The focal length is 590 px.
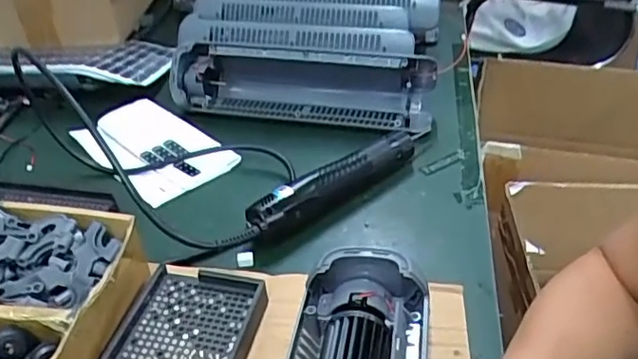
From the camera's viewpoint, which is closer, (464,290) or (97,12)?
(464,290)

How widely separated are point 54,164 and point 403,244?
15.07 inches

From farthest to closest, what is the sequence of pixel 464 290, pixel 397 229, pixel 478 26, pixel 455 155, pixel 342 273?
1. pixel 478 26
2. pixel 455 155
3. pixel 397 229
4. pixel 464 290
5. pixel 342 273

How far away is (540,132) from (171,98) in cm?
100.5

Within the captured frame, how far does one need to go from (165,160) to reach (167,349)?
0.277m

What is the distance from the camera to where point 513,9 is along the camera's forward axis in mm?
1766

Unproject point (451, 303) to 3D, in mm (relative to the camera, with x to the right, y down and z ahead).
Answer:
(104, 97, 458)

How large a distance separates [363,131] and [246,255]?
25.6 centimetres

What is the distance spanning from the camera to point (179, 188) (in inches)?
23.99

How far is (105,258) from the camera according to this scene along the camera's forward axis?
422 millimetres

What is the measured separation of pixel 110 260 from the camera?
42.1 centimetres

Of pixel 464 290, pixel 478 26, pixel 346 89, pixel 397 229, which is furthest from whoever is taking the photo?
pixel 478 26

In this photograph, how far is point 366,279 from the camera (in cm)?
40.9

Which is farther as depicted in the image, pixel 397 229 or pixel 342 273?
pixel 397 229

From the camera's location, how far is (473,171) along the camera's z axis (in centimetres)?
60.8

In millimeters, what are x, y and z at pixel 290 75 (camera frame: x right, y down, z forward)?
(-35, -131, 738)

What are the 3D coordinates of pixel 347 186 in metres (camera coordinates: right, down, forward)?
(0.027, 0.007, 0.571)

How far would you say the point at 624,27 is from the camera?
5.158 ft

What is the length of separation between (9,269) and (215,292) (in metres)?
0.147

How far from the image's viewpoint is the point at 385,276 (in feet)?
1.345

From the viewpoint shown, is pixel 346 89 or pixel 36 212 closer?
pixel 36 212

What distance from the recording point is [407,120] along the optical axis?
70.1 centimetres

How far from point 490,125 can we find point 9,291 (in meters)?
1.119
